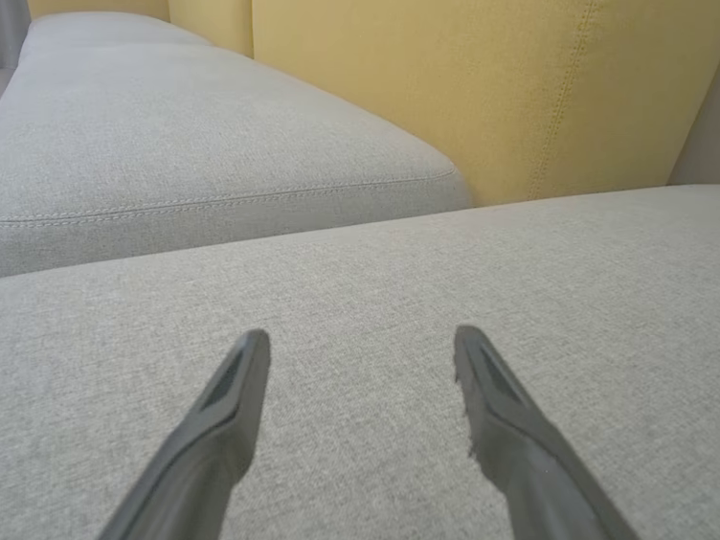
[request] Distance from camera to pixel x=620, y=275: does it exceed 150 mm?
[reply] yes
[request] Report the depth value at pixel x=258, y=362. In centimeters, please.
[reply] Estimated at 9.4 cm.
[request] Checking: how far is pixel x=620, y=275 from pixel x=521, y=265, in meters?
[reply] 0.054 m
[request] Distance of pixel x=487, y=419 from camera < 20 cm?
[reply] yes
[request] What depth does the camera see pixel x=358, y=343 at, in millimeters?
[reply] It's 191 mm away.
